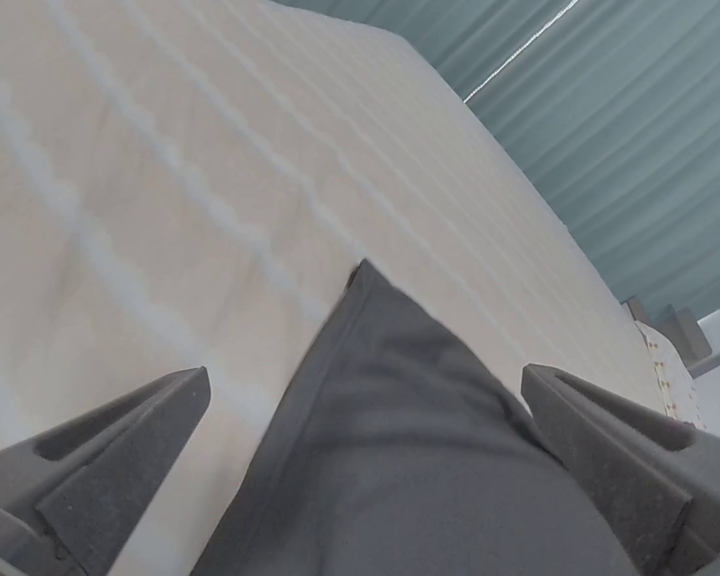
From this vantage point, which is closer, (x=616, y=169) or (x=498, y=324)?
(x=498, y=324)

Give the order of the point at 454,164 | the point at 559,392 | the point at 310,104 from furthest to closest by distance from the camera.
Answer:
the point at 454,164, the point at 310,104, the point at 559,392

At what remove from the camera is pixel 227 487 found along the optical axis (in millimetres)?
139

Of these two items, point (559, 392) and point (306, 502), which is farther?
point (306, 502)

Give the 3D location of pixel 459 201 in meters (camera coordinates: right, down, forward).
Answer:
(0.146, -0.122, 0.472)

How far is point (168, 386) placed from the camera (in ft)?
0.272

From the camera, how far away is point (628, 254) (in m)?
1.414

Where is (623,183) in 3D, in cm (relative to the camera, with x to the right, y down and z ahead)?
(118.0, -41.0, 123.0)

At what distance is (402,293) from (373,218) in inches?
3.13

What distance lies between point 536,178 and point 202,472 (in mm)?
1605

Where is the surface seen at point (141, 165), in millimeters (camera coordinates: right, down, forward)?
(-130, -66, 172)

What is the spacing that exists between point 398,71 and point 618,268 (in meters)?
1.537

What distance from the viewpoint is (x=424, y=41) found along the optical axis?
46.56 inches

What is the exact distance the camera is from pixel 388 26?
3.919 feet

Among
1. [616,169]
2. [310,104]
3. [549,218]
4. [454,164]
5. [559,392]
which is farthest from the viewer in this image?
[616,169]

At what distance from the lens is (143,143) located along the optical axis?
0.580 ft

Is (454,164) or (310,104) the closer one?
(310,104)

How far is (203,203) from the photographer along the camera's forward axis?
7.60 inches

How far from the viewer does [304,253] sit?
23.1 cm

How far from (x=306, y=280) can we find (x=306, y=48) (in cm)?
36.9

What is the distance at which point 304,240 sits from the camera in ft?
0.776

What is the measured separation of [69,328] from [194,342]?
5.7 cm

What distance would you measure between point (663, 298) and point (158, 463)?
217.5cm
